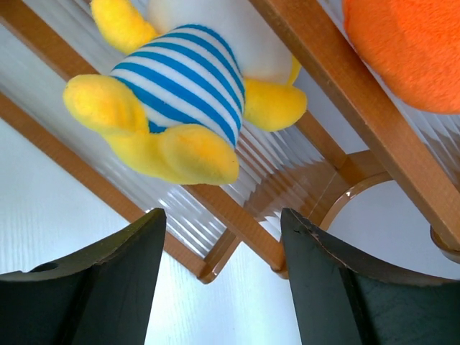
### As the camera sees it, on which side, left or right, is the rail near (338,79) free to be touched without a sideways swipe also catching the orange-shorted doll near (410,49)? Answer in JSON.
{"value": "left"}

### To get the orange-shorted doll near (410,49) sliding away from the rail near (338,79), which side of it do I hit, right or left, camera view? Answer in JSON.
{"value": "left"}

